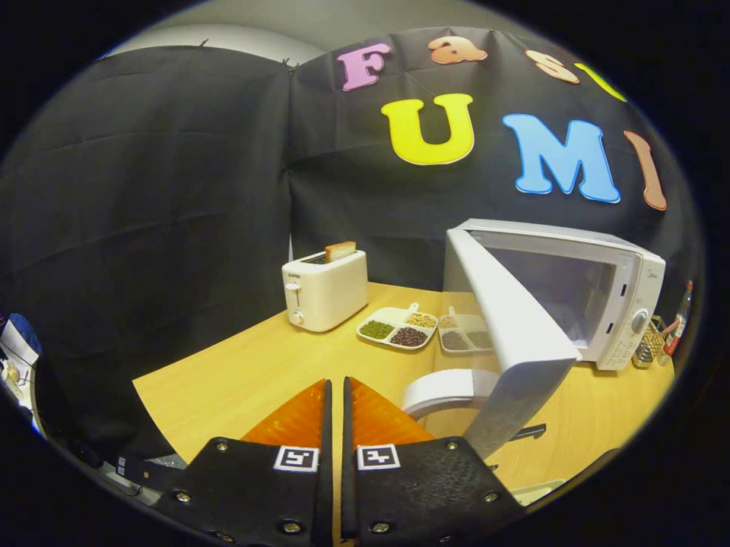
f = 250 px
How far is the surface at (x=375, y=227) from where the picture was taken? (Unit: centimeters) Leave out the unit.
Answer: 83.1
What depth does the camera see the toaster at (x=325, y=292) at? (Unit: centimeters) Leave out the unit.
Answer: 48.0
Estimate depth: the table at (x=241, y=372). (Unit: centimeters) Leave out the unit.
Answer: 36.8
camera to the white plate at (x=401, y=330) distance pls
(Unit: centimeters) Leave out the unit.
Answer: 51.4
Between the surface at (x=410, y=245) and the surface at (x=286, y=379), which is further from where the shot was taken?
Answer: surface at (x=410, y=245)
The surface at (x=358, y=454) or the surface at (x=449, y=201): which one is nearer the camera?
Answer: surface at (x=358, y=454)
